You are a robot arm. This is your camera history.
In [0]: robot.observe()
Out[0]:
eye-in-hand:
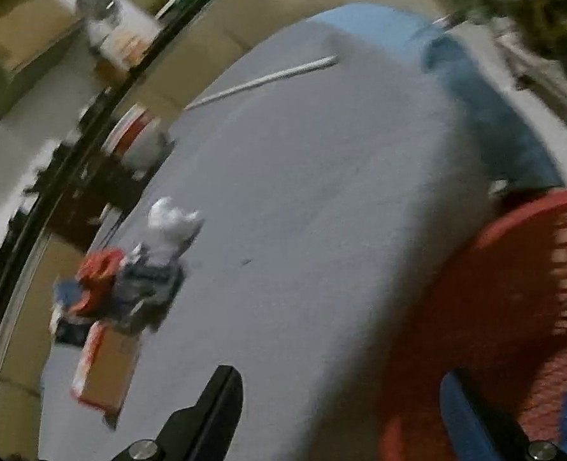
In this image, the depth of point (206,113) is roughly 0.69 metres.
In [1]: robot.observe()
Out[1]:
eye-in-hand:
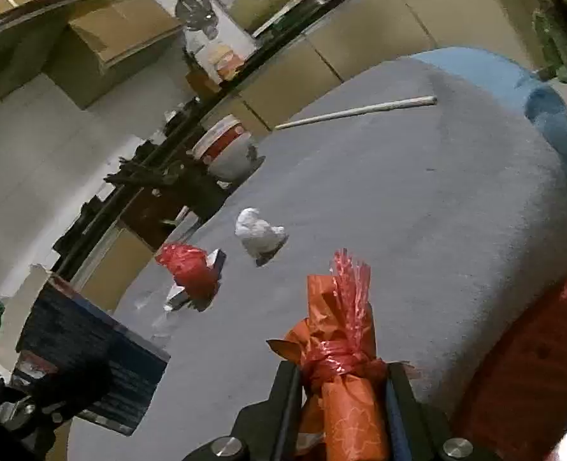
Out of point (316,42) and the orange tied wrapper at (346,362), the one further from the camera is point (316,42).
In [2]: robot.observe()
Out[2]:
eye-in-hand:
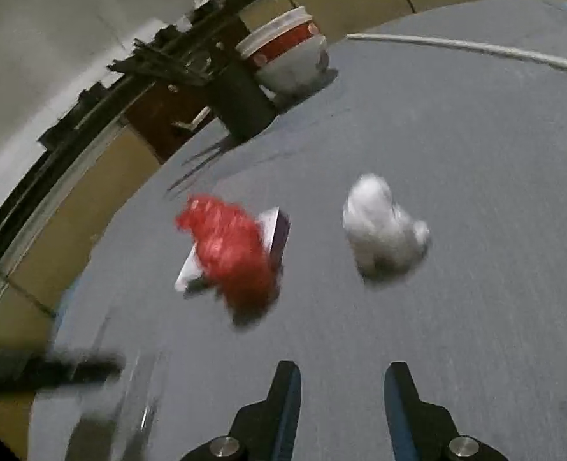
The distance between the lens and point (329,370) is 0.20 metres.
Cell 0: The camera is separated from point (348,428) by 0.19 metres.
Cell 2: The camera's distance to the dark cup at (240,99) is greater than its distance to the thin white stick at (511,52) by 0.19 metres.
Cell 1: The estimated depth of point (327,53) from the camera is 1.54 metres.
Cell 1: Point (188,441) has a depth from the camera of 0.28 metres.
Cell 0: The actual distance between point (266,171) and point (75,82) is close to 2.21 metres.
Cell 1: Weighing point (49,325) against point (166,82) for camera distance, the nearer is point (49,325).
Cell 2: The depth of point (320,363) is 0.21 metres.
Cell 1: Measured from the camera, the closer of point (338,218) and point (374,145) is point (338,218).
